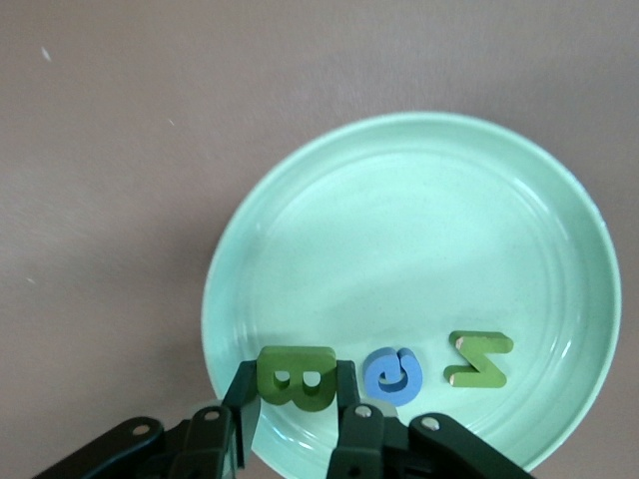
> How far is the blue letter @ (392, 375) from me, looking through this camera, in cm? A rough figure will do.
20 centimetres.
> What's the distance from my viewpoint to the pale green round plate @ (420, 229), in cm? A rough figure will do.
19 centimetres.
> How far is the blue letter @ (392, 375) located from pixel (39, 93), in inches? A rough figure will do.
9 inches.
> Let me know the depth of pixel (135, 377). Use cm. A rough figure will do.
21 centimetres.
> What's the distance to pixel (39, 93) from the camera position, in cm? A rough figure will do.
18 centimetres.
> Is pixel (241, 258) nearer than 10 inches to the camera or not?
Yes.
